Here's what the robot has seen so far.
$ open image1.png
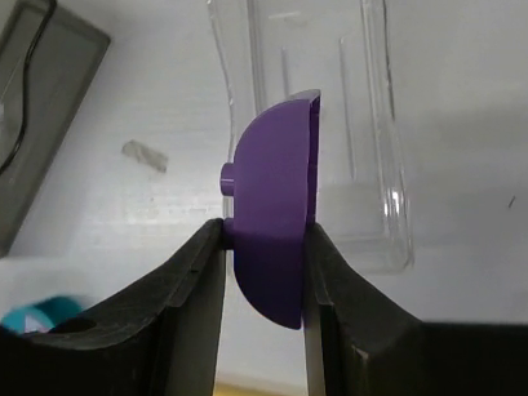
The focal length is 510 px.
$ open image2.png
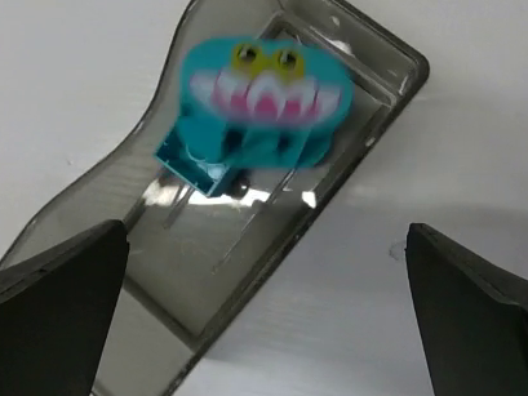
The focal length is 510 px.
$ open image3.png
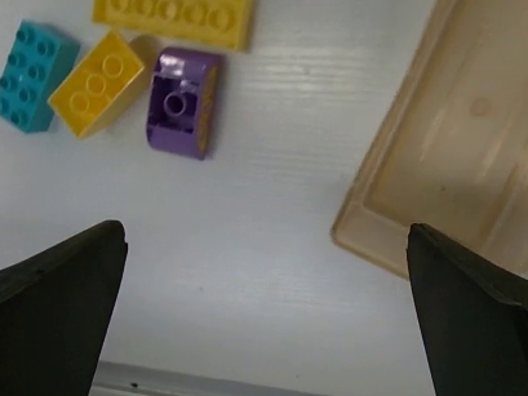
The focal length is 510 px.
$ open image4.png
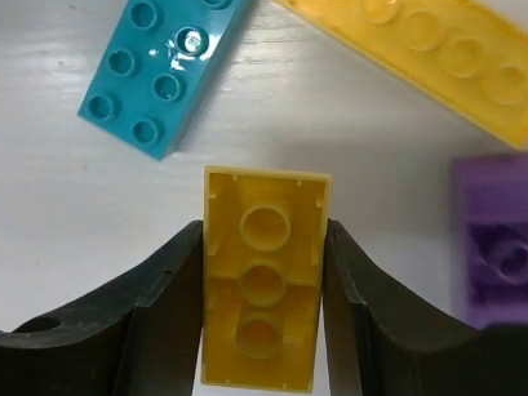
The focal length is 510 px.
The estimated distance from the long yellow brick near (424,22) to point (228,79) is 7.0 centimetres.
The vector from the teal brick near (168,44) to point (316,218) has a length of 7.7 centimetres.
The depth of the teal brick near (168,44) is 16.2 centimetres.
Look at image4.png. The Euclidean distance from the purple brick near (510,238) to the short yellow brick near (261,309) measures 8.5 centimetres.
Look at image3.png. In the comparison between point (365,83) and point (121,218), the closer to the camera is point (365,83).
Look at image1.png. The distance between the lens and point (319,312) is 8.3 centimetres.
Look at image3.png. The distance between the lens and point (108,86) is 29.5 centimetres.
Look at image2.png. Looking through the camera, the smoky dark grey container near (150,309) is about 24.2 centimetres away.
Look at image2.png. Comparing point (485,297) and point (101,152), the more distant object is point (101,152).
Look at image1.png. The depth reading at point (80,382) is 5.0 centimetres.
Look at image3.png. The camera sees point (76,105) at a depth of 30.3 centimetres.
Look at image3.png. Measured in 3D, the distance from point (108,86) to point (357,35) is 14.5 centimetres.
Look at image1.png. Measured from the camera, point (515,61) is 25.5 centimetres away.
